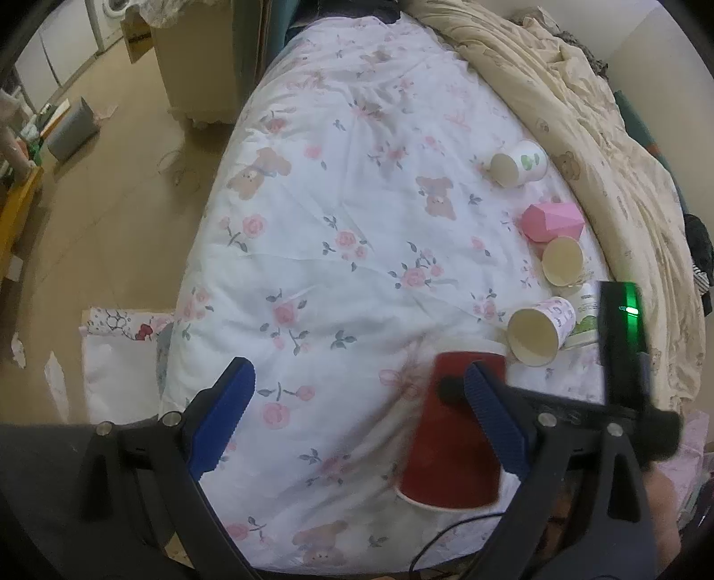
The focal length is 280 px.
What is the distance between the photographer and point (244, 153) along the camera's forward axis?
0.239 m

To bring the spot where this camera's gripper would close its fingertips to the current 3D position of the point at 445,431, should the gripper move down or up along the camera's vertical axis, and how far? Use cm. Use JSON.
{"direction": "down", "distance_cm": 7.0}

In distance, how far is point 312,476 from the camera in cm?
17.8

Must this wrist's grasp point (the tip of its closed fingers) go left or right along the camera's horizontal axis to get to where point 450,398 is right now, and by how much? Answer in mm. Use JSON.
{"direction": "right", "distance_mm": 63}

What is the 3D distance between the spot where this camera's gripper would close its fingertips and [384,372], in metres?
0.106

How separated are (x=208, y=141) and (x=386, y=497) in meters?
1.015

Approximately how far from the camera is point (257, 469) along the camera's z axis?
162mm

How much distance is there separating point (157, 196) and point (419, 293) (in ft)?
2.789

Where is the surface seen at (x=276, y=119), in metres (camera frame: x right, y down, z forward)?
(-0.091, -0.183, 0.252)

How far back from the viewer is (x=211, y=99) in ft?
1.854

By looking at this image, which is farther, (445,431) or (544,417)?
(445,431)

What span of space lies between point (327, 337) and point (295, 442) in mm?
90

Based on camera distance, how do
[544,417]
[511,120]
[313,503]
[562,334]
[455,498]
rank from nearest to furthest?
[544,417]
[455,498]
[313,503]
[562,334]
[511,120]

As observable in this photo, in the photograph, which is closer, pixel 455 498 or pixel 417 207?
pixel 455 498

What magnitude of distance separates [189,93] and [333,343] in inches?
32.39

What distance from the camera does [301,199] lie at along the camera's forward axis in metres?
0.236

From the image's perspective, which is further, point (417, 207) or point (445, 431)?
point (417, 207)

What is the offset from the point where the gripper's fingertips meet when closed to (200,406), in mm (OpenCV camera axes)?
(-53, 5, -57)

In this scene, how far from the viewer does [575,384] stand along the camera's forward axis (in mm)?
291

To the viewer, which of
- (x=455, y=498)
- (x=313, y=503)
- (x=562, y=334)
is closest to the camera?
(x=455, y=498)

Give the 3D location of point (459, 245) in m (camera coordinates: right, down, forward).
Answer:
(0.111, -0.045, 0.286)

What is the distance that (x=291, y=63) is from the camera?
0.275 m

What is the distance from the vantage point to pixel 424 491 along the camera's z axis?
6.10 inches

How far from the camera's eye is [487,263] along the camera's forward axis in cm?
29.2

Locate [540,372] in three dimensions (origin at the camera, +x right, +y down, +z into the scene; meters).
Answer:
(0.229, 0.108, 0.279)

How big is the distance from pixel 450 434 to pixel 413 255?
6.64 inches

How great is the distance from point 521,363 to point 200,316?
332 millimetres
